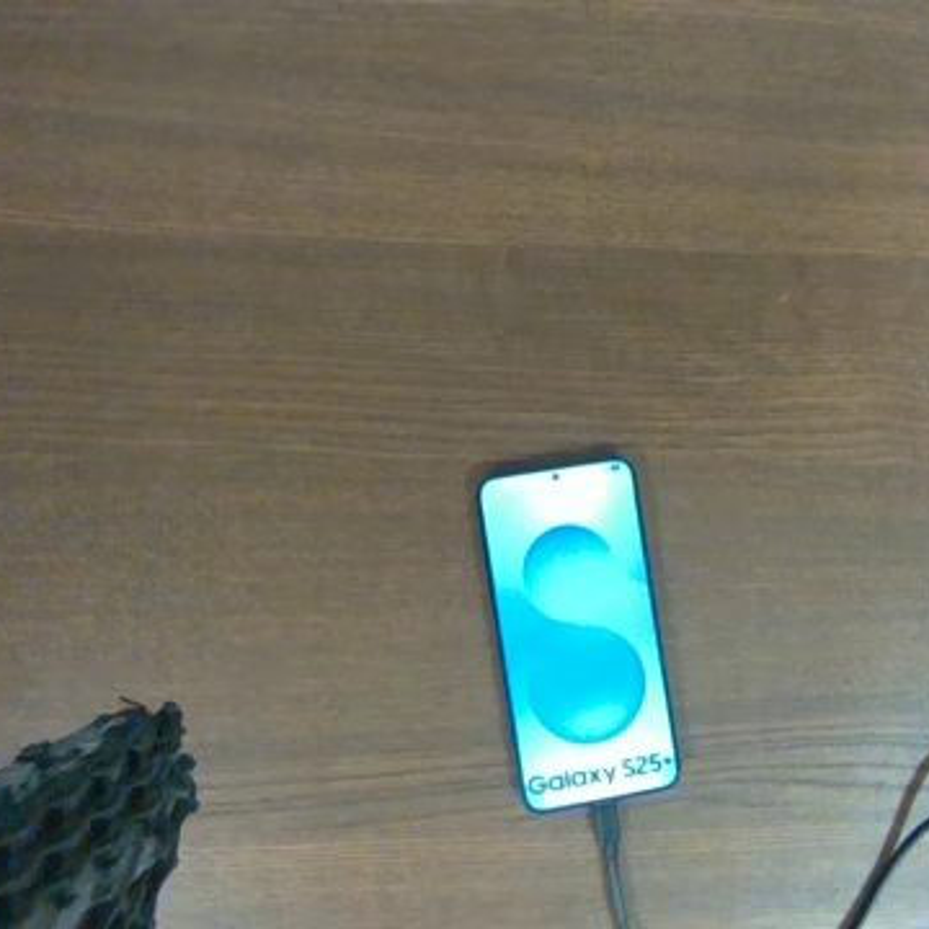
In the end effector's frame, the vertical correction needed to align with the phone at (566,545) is 5.3 inches down.
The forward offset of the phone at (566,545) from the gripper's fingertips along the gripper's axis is 10.5 inches.
